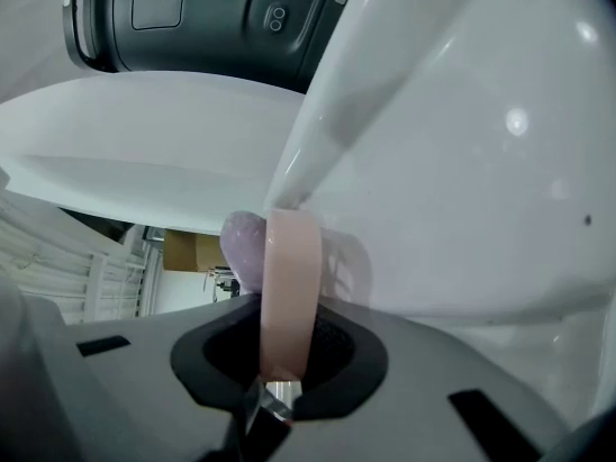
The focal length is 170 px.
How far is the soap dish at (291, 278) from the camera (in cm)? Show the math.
Real span ≈ 2.7 cm
Edges: (262, 294), (319, 298)
Span in the image = sqrt((319 - 262)^2 + (298 - 294)^2) = 57 px
Depth = focal length * real span / span in the image = 170 * 2.7 / 57 = 8.1 cm
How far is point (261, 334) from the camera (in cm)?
7.5
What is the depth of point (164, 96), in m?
0.207
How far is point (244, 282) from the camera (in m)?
0.097
